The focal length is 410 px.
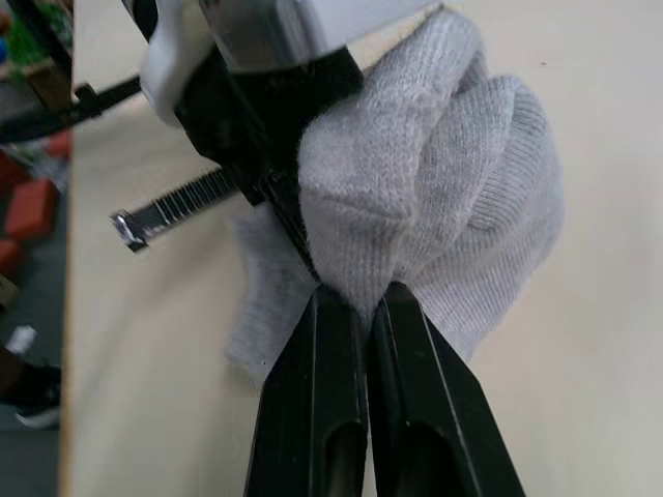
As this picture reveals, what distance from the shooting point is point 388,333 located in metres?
0.069

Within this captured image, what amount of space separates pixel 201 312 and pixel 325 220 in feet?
0.325

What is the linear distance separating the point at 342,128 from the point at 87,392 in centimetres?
13.6

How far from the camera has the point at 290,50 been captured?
0.063m

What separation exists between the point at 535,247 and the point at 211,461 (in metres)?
0.117

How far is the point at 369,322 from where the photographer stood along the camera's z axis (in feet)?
0.255

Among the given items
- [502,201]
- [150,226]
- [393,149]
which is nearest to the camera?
[393,149]

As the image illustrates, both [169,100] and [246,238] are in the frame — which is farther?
[246,238]

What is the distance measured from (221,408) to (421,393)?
0.093m

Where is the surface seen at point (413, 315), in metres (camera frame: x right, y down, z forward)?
(0.015, 0.012, 0.073)

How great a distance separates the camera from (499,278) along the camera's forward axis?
4.48 inches

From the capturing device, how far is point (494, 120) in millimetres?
85

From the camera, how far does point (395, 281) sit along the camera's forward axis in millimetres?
93

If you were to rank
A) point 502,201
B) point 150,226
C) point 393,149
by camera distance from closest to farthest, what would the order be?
point 393,149
point 502,201
point 150,226

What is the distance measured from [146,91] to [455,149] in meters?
0.090

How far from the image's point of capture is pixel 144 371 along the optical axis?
0.478 feet

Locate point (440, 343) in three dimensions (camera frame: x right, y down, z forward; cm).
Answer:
(1.9, 1.7, 6.9)

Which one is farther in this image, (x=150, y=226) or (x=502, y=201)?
(x=150, y=226)

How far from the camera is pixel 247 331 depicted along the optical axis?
13.9 cm

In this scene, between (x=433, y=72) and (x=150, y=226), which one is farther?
(x=150, y=226)

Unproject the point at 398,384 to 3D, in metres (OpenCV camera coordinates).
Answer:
(0.010, 0.021, 0.061)

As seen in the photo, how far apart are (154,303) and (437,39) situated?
0.460 feet

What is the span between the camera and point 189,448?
12.7 cm
